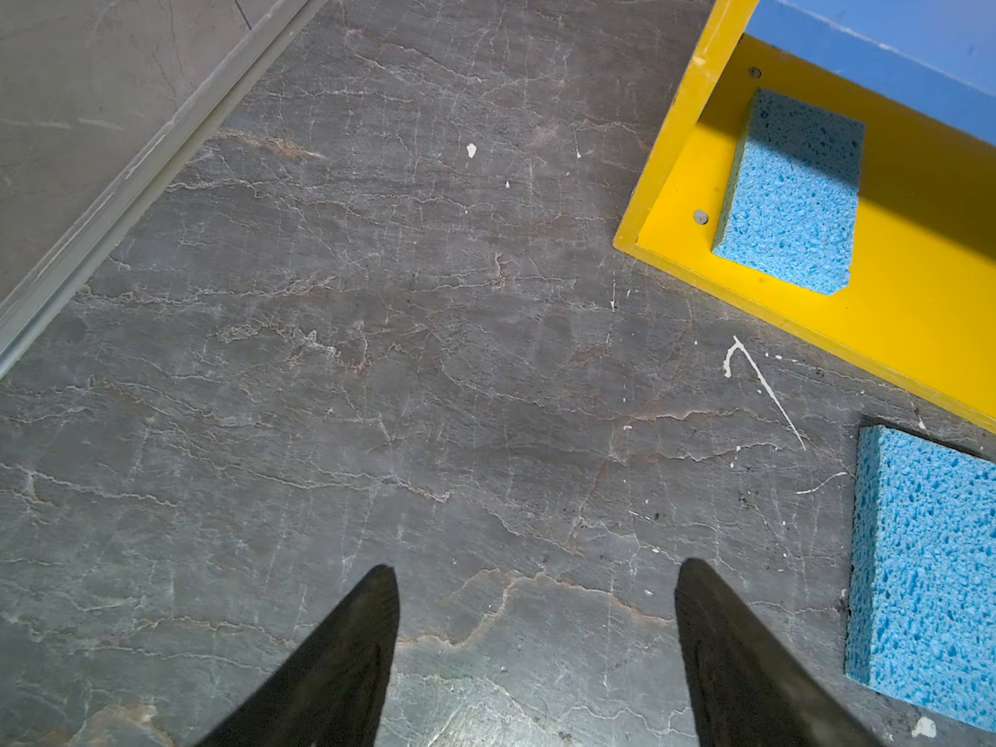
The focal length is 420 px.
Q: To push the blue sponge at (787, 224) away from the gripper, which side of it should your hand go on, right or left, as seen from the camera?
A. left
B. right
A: A
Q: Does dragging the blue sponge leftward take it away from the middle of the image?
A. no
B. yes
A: A
